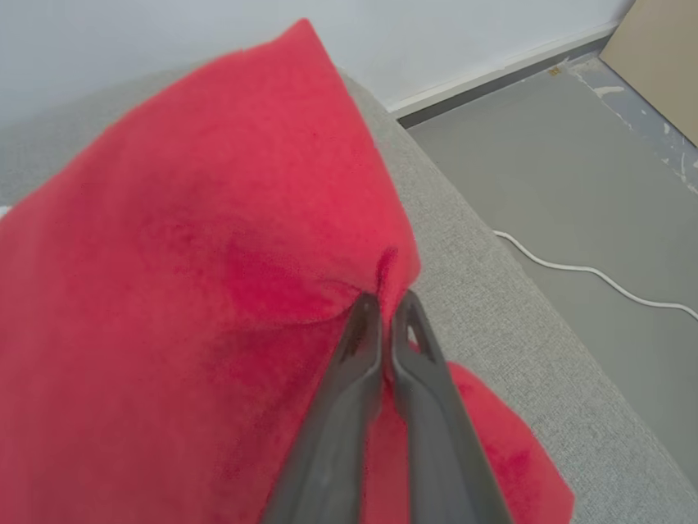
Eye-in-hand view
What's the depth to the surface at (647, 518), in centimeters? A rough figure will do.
17 cm
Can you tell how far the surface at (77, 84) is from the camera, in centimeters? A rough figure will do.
39 cm
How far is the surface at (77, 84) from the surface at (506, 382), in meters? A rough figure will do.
0.43 m
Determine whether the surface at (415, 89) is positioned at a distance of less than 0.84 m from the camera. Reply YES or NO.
YES
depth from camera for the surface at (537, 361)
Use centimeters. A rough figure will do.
21 cm
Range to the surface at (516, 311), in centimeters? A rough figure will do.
23 cm
